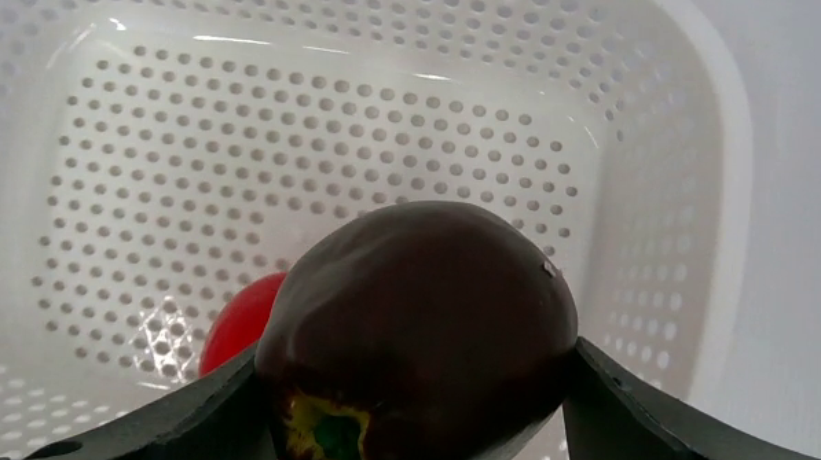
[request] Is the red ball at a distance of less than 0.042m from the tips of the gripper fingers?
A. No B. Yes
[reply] A
